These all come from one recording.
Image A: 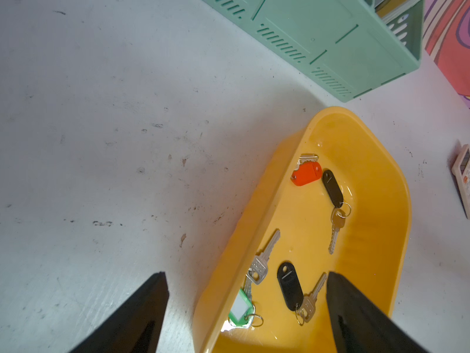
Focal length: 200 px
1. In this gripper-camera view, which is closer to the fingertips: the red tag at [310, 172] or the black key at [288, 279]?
black key
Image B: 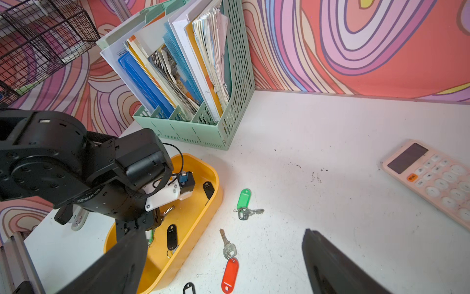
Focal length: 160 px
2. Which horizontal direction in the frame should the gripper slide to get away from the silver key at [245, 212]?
left
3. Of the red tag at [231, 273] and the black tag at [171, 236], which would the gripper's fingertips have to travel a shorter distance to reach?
red tag
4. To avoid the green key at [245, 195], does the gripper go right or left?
left
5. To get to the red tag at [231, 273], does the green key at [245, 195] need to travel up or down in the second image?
down
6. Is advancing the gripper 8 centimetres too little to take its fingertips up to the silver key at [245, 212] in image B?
Yes
